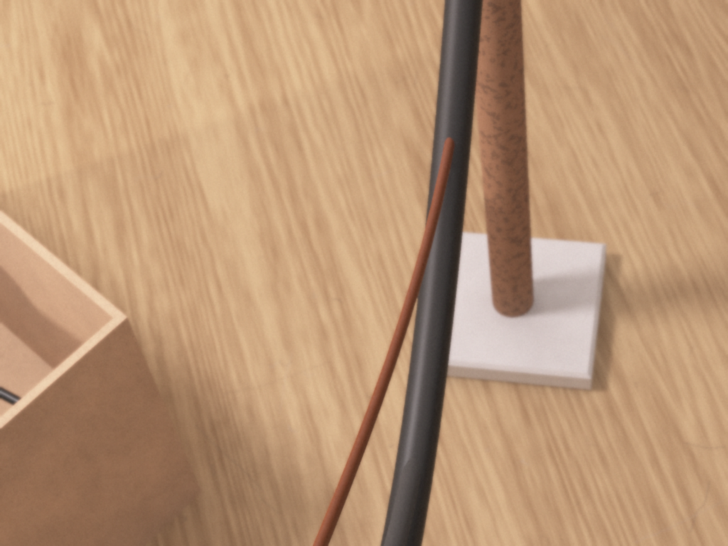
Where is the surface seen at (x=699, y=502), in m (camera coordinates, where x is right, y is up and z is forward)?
(0.165, -0.113, 0.820)

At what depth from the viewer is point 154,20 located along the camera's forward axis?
3.404 ft

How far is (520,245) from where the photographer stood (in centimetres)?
81.9

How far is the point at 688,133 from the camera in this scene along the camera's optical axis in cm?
94.5

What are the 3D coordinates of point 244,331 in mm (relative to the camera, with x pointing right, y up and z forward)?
(-65, -32, 903)

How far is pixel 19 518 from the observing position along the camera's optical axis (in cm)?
73.7

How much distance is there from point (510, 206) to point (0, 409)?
0.301 metres

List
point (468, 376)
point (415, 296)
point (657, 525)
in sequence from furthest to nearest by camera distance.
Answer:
point (468, 376)
point (657, 525)
point (415, 296)

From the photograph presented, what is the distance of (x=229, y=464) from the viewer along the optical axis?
2.820 feet

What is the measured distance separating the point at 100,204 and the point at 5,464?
28.4 centimetres

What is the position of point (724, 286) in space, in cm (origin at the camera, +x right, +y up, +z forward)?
(19.2, -0.7, 88.6)

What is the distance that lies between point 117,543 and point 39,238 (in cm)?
21.5

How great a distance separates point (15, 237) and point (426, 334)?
0.241 m

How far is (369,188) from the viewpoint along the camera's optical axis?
94.8cm

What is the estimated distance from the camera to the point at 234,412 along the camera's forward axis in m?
0.876

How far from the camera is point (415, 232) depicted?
0.927m

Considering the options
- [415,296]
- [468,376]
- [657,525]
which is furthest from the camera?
[468,376]

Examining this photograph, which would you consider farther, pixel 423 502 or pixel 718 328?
pixel 718 328

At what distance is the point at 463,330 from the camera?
871 millimetres

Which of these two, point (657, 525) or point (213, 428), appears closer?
point (657, 525)

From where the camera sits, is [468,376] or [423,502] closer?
[423,502]

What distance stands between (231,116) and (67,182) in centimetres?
10.4

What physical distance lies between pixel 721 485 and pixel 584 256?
144 mm
